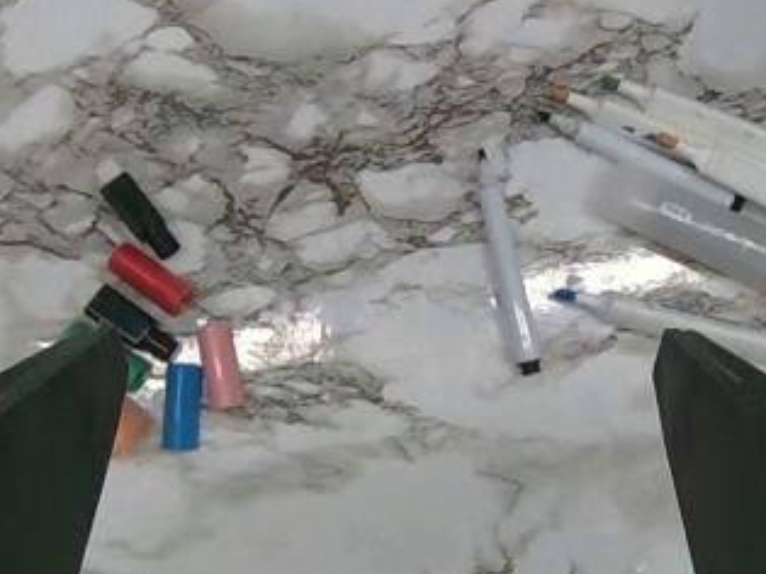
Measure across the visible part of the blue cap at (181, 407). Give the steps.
Actual size: about 3.0 cm
Endpoints: (178, 451), (185, 364)
Apparent size = sqrt((185 - 178)^2 + (451 - 364)^2) = 87 px
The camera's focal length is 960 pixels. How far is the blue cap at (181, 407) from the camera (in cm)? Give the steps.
Distance from the camera = focal length * actual size / apparent size = 960 * 3.0 / 87 = 33.1 cm
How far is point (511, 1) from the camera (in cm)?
38.5
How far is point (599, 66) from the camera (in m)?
0.38
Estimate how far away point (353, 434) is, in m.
0.35
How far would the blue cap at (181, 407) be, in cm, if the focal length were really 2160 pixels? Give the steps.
Distance from the camera = focal length * actual size / apparent size = 2160 * 3.0 / 87 = 74.5 cm
